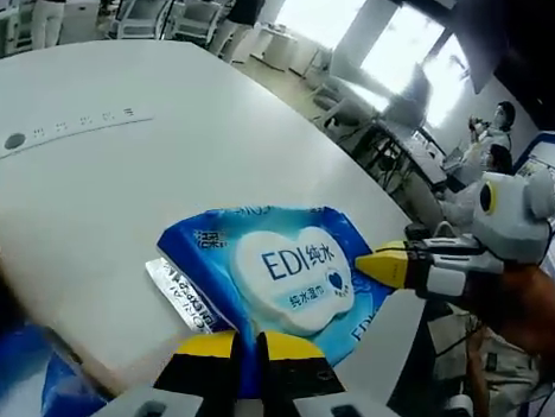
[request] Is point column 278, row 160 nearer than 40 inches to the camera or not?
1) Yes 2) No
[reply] 1) Yes
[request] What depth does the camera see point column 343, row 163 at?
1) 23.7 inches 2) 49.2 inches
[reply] 1) 23.7 inches
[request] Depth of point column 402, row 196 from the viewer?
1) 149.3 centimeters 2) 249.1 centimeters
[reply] 1) 149.3 centimeters
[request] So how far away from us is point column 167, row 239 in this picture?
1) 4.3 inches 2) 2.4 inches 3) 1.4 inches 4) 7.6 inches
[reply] 1) 4.3 inches
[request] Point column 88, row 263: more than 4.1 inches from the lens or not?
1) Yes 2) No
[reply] 1) Yes
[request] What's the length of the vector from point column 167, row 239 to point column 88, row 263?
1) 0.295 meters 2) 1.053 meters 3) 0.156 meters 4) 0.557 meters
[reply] 3) 0.156 meters
